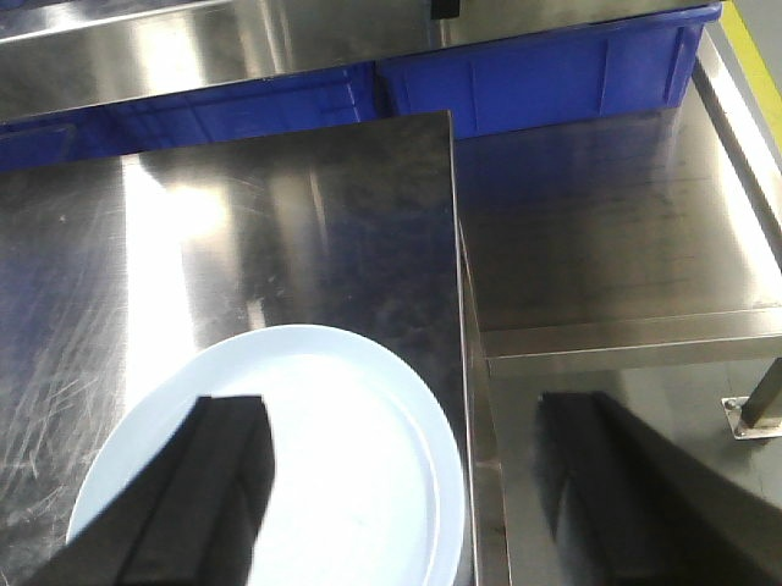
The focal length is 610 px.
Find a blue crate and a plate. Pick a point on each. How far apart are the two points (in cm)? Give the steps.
Blue crate: at (626, 66), depth ≈ 92.0 cm
Plate: at (364, 512), depth ≈ 27.8 cm
Difference in the image plane ≈ 55.1 cm
Depth difference = 92.0 - 27.8 = 64.2 cm
Distance = √(difference in the image plane² + depth difference²) = √(55.1² + 64.2²) = 84.6 cm
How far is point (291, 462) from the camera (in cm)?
30.1
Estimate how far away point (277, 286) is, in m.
0.370
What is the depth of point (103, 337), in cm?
37.1
